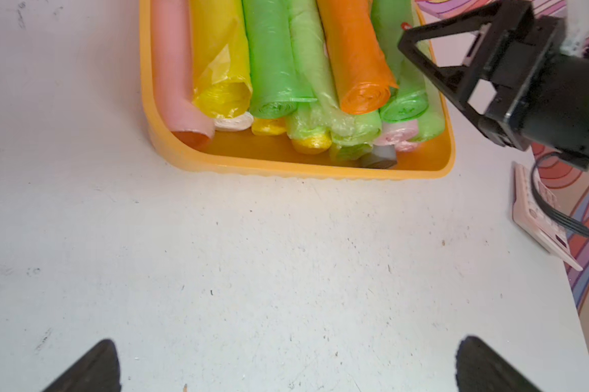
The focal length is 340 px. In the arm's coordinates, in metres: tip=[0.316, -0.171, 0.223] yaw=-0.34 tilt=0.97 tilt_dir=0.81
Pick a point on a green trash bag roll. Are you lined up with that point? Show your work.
Green trash bag roll: pixel (392, 10)
Where the gripper would land, going straight down: (145, 331)
Gap right in the image ≈ 0.165 m
Gap up in the image ≈ 0.266 m
Image right, in the arm's axes = (cos(yaw), sin(yaw)) = (cos(-0.34), sin(-0.34)) = (0.943, -0.333)
Image up, in the arm's axes = (-sin(yaw), cos(yaw)) = (0.333, 0.943)
Move = gap right × image right + gap up × image up = 0.165 × (0.943, -0.333) + 0.266 × (0.333, 0.943) = (0.244, 0.196) m
Goal = tip + move = (0.316, -0.171) + (0.244, 0.196) = (0.560, 0.025) m
Distance to move = √(0.244² + 0.196²) = 0.313 m
Lined up (within 0.02 m)? 0.313 ≥ 0.02, so no
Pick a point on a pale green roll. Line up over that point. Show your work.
Pale green roll: pixel (351, 129)
Where the gripper would land, going straight down: (145, 331)
Gap right in the image ≈ 0.127 m
Gap up in the image ≈ 0.148 m
Image right, in the arm's axes = (cos(yaw), sin(yaw)) = (cos(-0.34), sin(-0.34)) = (0.943, -0.333)
Image up, in the arm's axes = (-sin(yaw), cos(yaw)) = (0.333, 0.943)
Move = gap right × image right + gap up × image up = 0.127 × (0.943, -0.333) + 0.148 × (0.333, 0.943) = (0.169, 0.097) m
Goal = tip + move = (0.316, -0.171) + (0.169, 0.097) = (0.485, -0.074) m
Distance to move = √(0.169² + 0.097²) = 0.195 m
Already lined up (within 0.02 m)? 0.195 ≥ 0.02, so no
